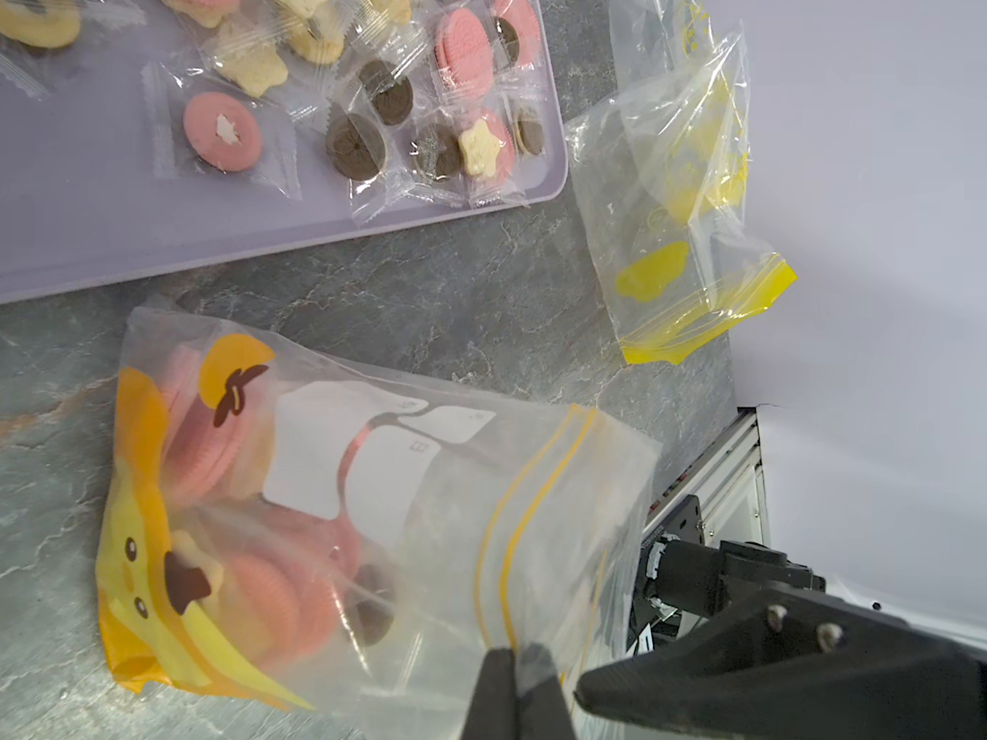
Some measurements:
Input: Sideways adjustment for the ziploc bag seen at (685,273)?
Output: 142 millimetres to the right
Input: How far does the arm still need to advance before the fingertips are even with the ziploc bag seen at (685,273)?
Output: 325 millimetres
